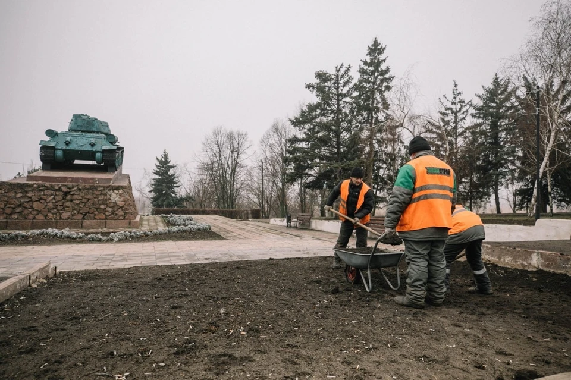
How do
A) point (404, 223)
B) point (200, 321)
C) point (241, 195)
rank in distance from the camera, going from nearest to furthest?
point (200, 321)
point (404, 223)
point (241, 195)

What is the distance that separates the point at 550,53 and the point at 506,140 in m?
11.7

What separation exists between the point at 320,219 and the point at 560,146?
17.2m

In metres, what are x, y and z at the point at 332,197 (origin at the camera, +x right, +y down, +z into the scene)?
(0.78, 0.12, 5.46)

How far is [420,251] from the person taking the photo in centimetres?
340

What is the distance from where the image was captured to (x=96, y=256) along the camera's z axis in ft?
22.1

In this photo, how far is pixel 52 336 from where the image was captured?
8.45 feet

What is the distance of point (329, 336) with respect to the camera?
8.59 feet

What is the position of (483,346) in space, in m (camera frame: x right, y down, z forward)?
(1.48, 1.17, 2.46)

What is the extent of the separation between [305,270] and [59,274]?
12.2 feet

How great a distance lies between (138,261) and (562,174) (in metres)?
26.3

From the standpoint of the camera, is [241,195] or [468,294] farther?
[241,195]

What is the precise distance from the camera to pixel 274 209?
141 ft

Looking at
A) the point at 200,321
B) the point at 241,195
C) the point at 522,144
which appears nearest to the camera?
the point at 200,321

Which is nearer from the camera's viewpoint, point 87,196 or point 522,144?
point 87,196

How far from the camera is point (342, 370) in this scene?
2.08 metres

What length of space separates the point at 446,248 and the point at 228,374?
304cm

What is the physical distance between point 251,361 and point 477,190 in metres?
28.4

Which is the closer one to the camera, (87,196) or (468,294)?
(468,294)

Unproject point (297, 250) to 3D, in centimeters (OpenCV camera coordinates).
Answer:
(28, 146, 805)

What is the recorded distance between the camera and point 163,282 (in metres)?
4.41

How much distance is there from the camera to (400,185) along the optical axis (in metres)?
3.48

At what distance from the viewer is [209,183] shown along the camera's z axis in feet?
145
